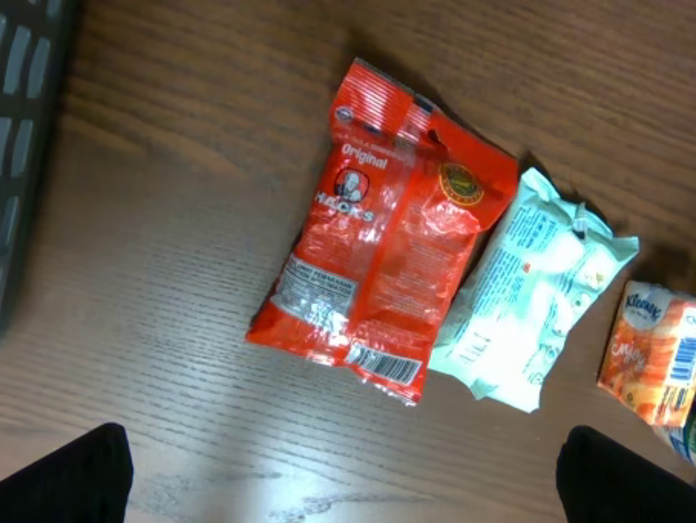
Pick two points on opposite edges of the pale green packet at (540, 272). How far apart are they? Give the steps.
Real size: about 12.6 cm
Endpoints: (469, 385), (583, 207)
Size in pixels = sqrt((583 - 469)^2 + (385 - 207)^2) = 211 px
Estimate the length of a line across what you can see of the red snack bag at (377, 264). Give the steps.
Real size: about 15.1 cm
Endpoints: (339, 364), (439, 109)
Size in pixels = sqrt((439 - 339)^2 + (364 - 109)^2) = 274 px
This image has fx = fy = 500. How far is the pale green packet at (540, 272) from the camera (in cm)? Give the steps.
Depth = focal length * real size / size in pixels = 500 * 12.6 / 211 = 29.9 cm
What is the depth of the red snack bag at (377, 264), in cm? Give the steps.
Depth = focal length * real size / size in pixels = 500 * 15.1 / 274 = 27.6 cm
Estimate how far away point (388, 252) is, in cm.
26.9
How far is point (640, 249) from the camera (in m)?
0.31
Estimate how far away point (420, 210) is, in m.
0.26
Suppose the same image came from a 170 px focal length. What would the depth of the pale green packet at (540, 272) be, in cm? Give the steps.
Depth = focal length * real size / size in pixels = 170 * 12.6 / 211 = 10.2 cm
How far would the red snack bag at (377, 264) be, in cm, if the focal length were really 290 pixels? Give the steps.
Depth = focal length * real size / size in pixels = 290 * 15.1 / 274 = 16.0 cm
